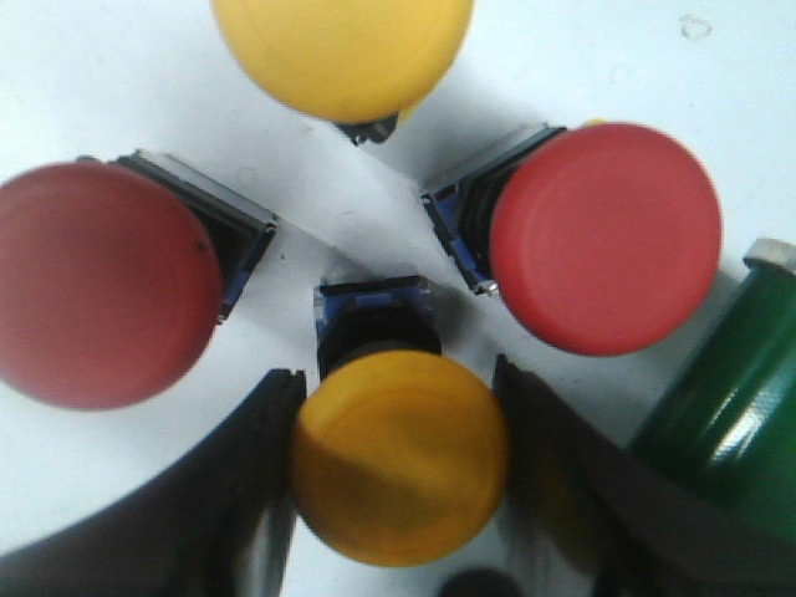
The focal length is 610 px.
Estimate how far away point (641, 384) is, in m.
0.19
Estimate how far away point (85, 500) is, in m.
0.17
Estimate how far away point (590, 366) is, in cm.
18.4
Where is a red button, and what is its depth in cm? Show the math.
Position in the image: (101, 282)
Opposite edges: (111, 166), (111, 408)
Size in pixels = 408 - 166 = 242 px
Physical size: about 3.7 cm
Distance = focal length * physical size / size in pixels = 610 * 3.7 / 242 = 9.3 cm
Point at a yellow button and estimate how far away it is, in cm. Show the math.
Position in the image: (401, 457)
Opposite edges: (291, 458), (508, 458)
Size in pixels = 508 - 291 = 217 px
Physical size: about 3.7 cm
Distance = focal length * physical size / size in pixels = 610 * 3.7 / 217 = 10.4 cm
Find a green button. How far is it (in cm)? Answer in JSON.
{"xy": [723, 423], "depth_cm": 11.6}
